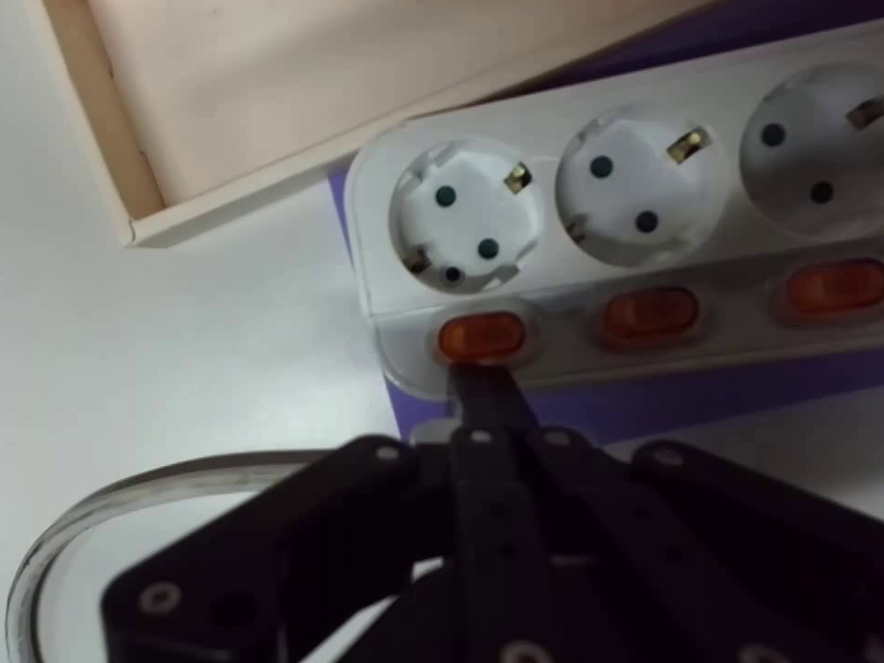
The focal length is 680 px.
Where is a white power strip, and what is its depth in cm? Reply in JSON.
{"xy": [649, 208], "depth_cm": 17.9}
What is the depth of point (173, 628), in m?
0.081
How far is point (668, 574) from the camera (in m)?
0.085
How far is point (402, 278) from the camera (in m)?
0.176
